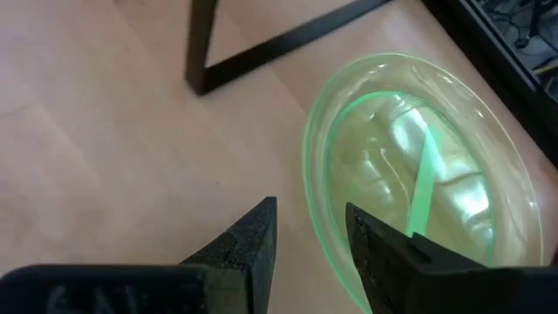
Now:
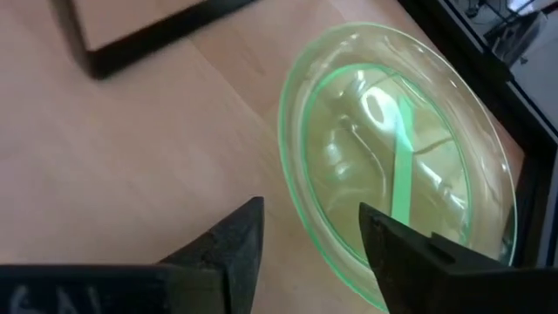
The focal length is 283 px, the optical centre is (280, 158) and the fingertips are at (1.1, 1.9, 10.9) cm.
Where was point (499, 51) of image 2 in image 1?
[552, 91]
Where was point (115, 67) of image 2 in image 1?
[215, 85]
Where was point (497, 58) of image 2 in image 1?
[549, 97]
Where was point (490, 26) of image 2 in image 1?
[540, 59]
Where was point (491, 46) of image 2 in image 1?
[543, 85]
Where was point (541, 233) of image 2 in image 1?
out of view
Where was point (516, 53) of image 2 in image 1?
out of view
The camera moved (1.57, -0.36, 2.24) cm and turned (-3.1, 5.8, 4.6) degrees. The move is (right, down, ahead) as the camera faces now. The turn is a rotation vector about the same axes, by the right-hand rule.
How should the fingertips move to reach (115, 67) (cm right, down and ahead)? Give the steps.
Same point in image 1: (215, 85)
Lens distortion: small
Without the rotation = (215, 85) rotated by (3.1, -5.8, -4.6) degrees = (176, 73)
Disparity in x = 176 - 115 = 61 px
Pixels from centre = 176 - 280 = -104 px
Depth = (focal length * move right - pixels from centre * move ahead) / disparity = (283 * 1.57 - (-104) * 2.24) / 61 = (444.31 - (-232.96)) / 61 = 677.27 / 61 = 11.1 cm
Right of the camera = (x - centre x) * depth / focal length = (115 - 280) * 11.1 / 283 = -6.5 cm
Down from the camera = (y - centre y) * depth / focal length = (67 - 158) * 11.1 / 283 = -3.6 cm
Offset = (right, down, depth) - fingertips = (-6.5, -3.6, 11.1) - (1.1, 1.9, 10.9) = (-7.6, -5.5, 0.2) cm
Between the fingers? no
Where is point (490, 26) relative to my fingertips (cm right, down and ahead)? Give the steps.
Same point in image 1: (540, 59)
Lens distortion: small
Without the rotation = (540, 59) rotated by (3.1, -5.8, -4.6) degrees = (488, 32)
Disparity in y = 32 - 26 = 6 px, too small to triangulate
Depth ≈ 19.6 cm
Right of the camera ≈ 14.8 cm
Down from the camera ≈ -9.3 cm
Offset = (right, down, depth) - fingertips = (14.8, -9.3, 19.6) - (1.1, 1.9, 10.9) = (13.7, -11.2, 8.7) cm
Between the fingers? no
